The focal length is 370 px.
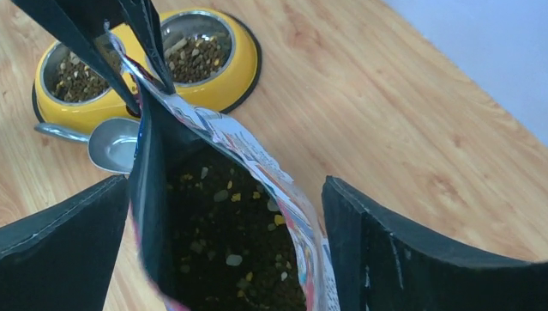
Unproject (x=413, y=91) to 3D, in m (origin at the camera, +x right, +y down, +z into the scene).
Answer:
(0.207, -0.096, 0.569)

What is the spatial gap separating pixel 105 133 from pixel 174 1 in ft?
0.92

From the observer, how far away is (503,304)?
0.05 metres

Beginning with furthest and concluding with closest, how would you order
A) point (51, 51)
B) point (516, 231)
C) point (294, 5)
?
point (294, 5) → point (51, 51) → point (516, 231)

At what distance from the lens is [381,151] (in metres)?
0.54

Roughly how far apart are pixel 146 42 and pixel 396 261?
247 mm

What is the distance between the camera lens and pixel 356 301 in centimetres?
10.8

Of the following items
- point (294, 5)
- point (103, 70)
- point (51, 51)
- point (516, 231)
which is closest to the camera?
point (103, 70)

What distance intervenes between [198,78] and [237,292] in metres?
0.33

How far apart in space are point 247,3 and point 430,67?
1.036ft

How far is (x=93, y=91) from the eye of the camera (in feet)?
1.79

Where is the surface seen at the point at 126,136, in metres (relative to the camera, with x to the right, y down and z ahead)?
(-0.213, -0.028, 0.510)

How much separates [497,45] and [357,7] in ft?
0.72

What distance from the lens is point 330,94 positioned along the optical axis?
56.9 cm

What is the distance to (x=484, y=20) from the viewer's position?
1.642 feet

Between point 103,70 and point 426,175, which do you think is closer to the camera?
point 103,70

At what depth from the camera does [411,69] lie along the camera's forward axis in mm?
582

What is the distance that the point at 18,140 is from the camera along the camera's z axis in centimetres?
54.4

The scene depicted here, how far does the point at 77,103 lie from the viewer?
0.52 meters

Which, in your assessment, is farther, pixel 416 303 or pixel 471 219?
pixel 471 219

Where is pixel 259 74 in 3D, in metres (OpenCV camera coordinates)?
(-0.024, -0.129, 0.581)

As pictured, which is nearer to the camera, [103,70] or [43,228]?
[43,228]

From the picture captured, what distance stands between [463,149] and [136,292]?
48.3 cm
